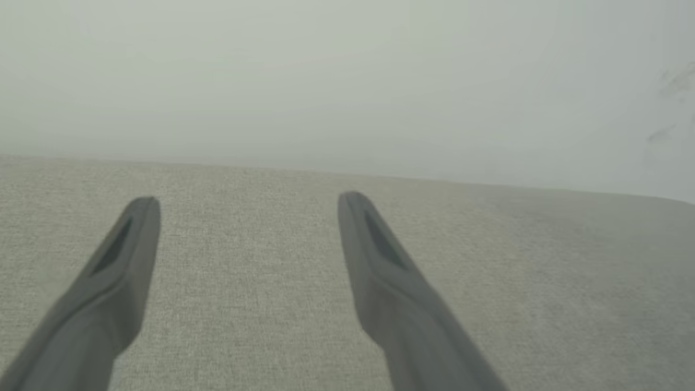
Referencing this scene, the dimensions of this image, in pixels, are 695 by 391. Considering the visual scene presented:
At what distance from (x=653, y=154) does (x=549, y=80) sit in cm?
27.7

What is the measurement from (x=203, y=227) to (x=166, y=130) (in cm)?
27.4

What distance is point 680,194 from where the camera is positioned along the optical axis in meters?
0.90

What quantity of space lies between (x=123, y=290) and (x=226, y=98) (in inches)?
20.06

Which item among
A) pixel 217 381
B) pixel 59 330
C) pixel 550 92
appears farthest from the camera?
pixel 550 92

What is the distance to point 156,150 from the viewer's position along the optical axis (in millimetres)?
561

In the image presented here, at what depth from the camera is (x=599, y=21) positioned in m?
0.66

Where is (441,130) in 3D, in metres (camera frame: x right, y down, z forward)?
(0.132, -0.094, 0.673)

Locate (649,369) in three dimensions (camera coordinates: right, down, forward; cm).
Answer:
(19.0, 11.0, 32.0)

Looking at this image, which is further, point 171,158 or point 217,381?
point 171,158

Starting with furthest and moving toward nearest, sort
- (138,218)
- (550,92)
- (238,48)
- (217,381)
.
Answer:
1. (550,92)
2. (238,48)
3. (217,381)
4. (138,218)

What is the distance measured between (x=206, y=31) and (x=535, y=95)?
46.8 cm

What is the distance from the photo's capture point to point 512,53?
2.105ft

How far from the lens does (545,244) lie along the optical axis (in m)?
0.43

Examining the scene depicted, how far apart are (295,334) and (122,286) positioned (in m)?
0.20

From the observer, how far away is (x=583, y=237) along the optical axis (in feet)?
1.49

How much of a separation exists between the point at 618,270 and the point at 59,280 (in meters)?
0.43

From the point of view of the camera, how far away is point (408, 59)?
599 millimetres

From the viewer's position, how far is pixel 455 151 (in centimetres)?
70.1

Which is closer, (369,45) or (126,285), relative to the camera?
(126,285)

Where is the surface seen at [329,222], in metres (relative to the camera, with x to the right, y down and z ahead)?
(-0.016, 0.022, 0.377)

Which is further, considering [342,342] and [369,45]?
[369,45]

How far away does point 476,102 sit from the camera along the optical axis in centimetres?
66.6
